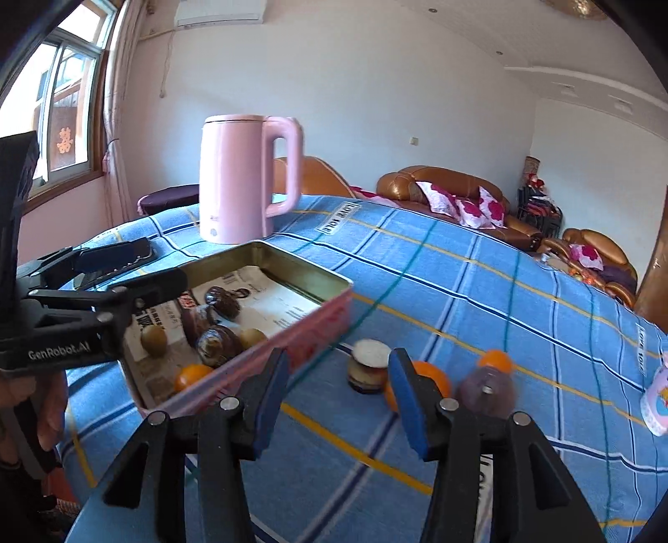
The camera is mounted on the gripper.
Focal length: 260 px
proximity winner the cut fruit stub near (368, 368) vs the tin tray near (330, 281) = The cut fruit stub
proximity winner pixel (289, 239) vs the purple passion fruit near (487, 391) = The purple passion fruit near (487, 391)
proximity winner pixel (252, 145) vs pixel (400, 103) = Pixel (252, 145)
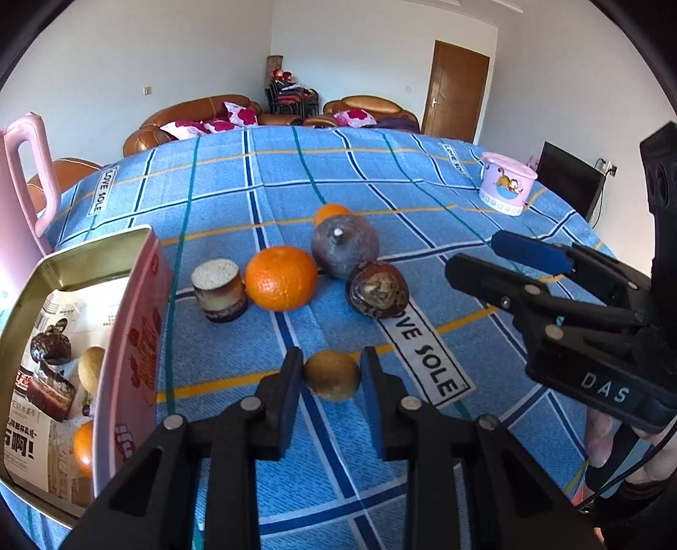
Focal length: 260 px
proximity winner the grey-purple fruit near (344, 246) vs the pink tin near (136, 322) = The pink tin
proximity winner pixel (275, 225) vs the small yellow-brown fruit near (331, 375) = The small yellow-brown fruit near (331, 375)
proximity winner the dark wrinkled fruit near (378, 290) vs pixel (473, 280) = Pixel (473, 280)
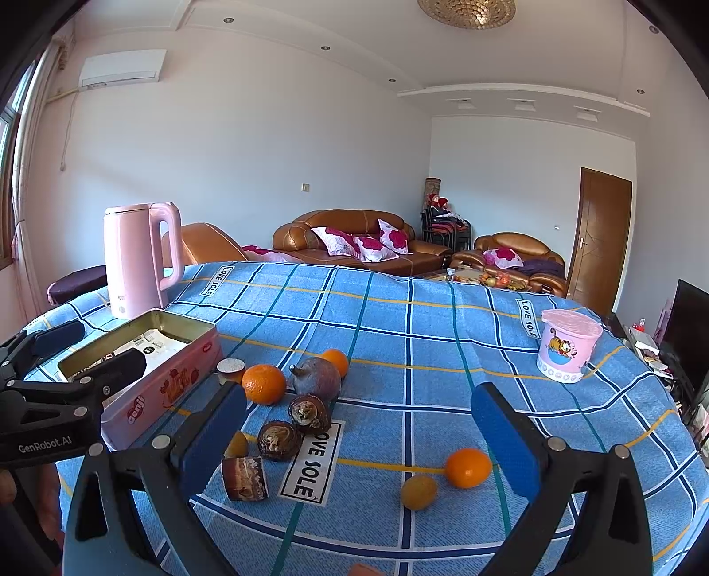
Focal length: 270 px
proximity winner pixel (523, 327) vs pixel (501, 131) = Pixel (523, 327)
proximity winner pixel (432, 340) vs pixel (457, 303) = Pixel (432, 340)
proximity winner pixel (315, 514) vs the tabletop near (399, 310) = Pixel (315, 514)
